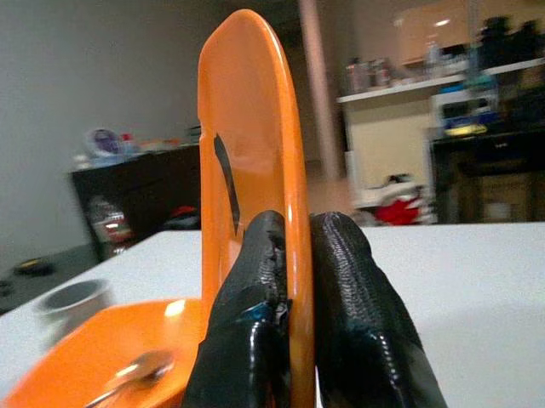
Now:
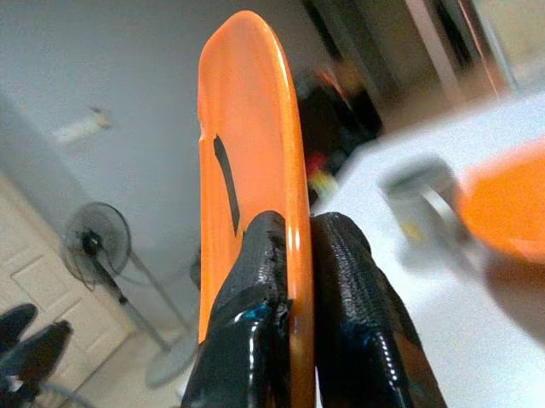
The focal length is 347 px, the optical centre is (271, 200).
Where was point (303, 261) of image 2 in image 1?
moved
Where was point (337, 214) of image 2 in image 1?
on the gripper
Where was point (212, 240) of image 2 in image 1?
moved
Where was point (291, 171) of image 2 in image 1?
moved
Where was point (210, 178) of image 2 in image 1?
moved
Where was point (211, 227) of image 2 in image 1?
moved
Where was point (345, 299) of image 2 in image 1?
on the gripper
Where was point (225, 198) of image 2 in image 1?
moved
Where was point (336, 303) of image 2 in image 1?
on the gripper
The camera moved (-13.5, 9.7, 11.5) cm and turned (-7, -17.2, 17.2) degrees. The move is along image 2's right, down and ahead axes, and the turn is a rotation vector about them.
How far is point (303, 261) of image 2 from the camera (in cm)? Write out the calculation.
Same point in image 1: it moved, so can't triangulate
Depth by eye ~ 6.7 cm
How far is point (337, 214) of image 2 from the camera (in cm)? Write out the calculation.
Same point in image 1: it moves with the camera, so can't triangulate
Depth by eye ~ 7.9 cm
